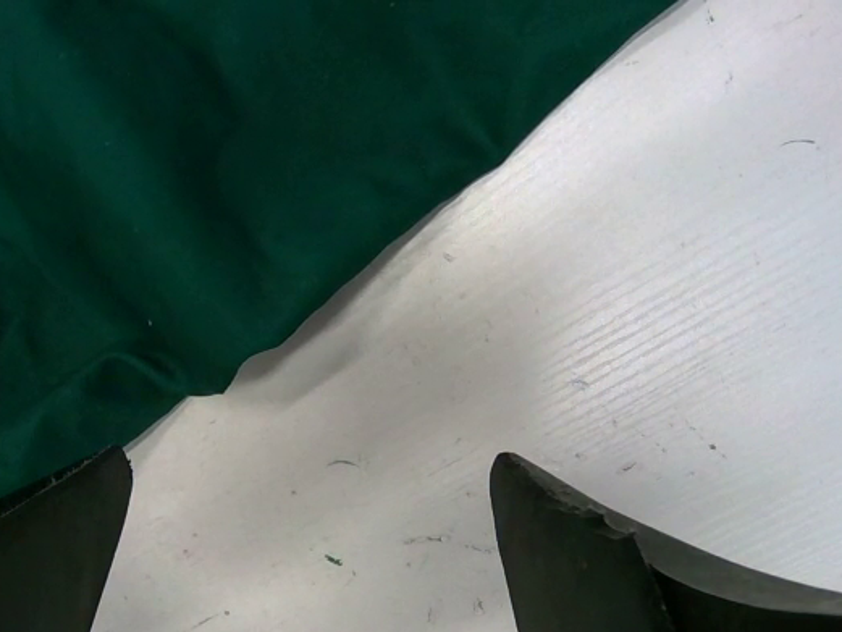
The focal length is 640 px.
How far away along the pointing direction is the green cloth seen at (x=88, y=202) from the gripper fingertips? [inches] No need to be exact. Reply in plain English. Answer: In the pointing direction, the distance still to close between the jaws and the green cloth seen at (x=88, y=202) is 4 inches.
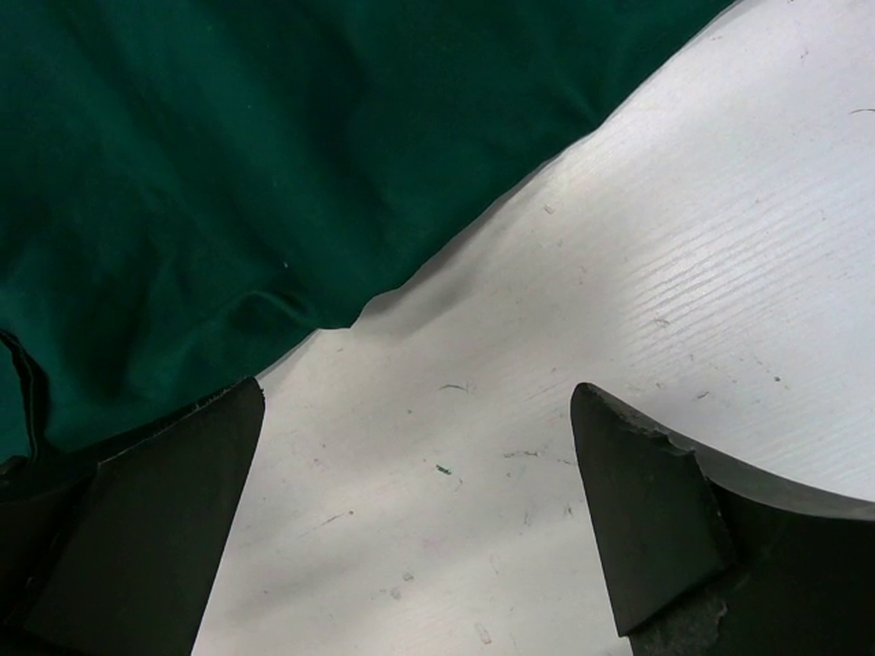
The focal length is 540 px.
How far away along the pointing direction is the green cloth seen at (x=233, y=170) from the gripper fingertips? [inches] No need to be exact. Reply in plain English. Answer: In the pointing direction, the distance still to close between the jaws and the green cloth seen at (x=233, y=170) is 4 inches.
